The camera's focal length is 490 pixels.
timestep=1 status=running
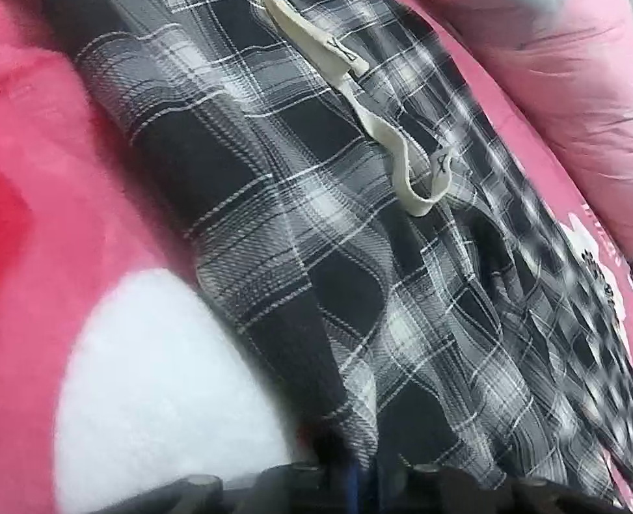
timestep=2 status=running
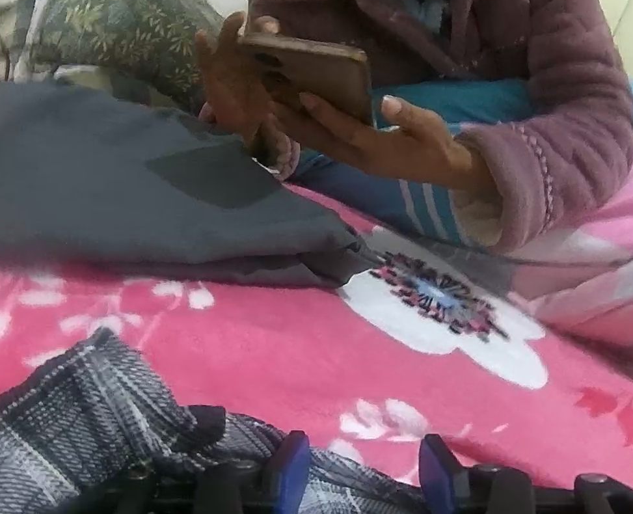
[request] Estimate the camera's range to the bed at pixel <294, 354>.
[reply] 229 millimeters
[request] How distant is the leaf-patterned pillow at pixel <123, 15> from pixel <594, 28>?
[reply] 515 millimeters
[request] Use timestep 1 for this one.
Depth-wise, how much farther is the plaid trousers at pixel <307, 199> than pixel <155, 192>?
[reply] 44 millimeters
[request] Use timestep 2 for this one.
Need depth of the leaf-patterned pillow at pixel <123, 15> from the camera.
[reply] 478 millimeters
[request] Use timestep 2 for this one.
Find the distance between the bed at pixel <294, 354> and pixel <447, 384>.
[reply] 104 millimeters
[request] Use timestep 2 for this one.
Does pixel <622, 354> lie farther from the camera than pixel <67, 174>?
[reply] yep
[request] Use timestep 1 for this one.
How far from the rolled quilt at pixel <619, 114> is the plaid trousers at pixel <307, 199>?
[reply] 627 millimeters
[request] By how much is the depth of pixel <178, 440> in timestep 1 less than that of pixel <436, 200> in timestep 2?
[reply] 378 millimeters
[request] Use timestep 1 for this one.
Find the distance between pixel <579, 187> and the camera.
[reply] 695 millimeters
